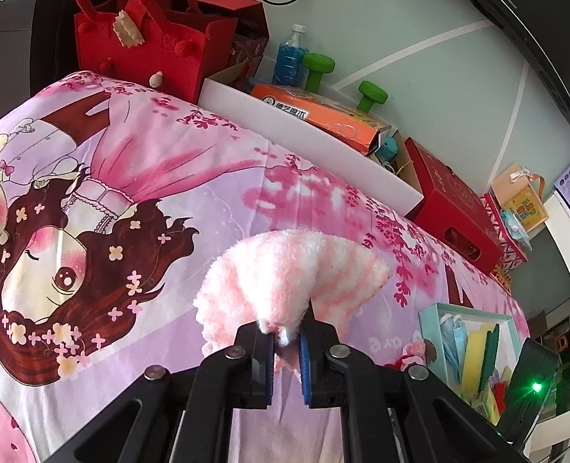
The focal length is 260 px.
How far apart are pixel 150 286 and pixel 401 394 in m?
0.171

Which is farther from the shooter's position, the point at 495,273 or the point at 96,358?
the point at 495,273

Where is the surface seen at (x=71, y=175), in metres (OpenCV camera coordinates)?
(-0.202, -0.054, 0.178)

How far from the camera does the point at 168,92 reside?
34.1 cm

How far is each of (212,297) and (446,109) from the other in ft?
2.348

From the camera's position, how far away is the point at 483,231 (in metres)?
0.477

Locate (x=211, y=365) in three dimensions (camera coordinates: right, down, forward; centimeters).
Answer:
(-2.2, 4.0, 6.8)

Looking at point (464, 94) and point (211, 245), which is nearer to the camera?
point (211, 245)

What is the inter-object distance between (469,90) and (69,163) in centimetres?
81.4

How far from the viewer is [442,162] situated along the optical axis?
0.620 metres

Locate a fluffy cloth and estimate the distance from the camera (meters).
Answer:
(283, 279), 0.111 meters

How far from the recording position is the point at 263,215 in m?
0.258

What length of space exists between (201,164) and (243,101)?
150 millimetres

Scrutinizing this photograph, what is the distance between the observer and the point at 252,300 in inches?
4.45

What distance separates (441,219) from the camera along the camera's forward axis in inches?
18.31

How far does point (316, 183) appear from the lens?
0.333 metres

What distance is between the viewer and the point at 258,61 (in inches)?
21.12
